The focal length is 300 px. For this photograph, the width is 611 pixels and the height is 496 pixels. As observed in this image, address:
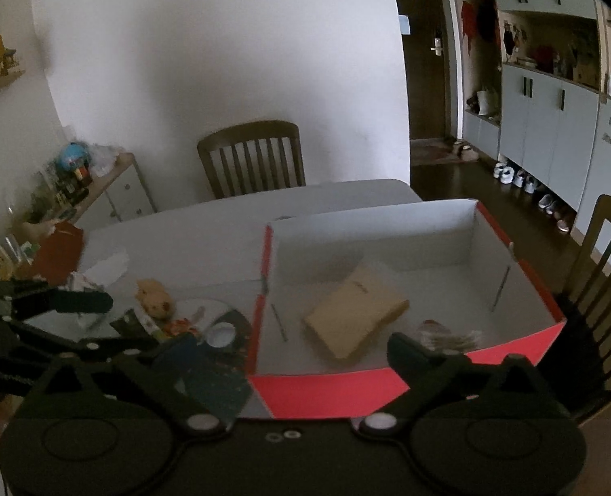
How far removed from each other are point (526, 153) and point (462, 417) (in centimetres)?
246.0

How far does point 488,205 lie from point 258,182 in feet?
5.22

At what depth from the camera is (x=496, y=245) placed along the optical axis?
300mm

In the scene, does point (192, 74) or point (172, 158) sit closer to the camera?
point (192, 74)

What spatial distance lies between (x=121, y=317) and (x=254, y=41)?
111.5 cm

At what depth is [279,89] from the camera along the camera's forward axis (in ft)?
3.68

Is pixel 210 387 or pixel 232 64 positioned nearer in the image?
pixel 210 387

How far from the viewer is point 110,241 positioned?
0.64 metres

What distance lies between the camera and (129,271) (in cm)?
52.4

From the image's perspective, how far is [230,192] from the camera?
1.35 m

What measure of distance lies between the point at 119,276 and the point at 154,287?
0.607 ft

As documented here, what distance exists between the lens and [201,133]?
1206 millimetres

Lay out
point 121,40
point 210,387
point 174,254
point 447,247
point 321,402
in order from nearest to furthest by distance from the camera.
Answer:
point 321,402, point 210,387, point 447,247, point 174,254, point 121,40

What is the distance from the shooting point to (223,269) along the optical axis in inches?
19.06

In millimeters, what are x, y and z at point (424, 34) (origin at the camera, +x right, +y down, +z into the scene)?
(1156, -2057, 2185)

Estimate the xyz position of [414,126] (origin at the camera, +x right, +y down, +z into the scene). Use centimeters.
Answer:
(110.7, -124.2, 275.1)

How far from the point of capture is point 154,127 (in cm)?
115.6

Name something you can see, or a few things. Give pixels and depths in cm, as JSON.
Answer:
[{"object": "packet", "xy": [354, 310], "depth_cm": 31.9}, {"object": "box", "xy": [332, 393], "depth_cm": 21.8}]
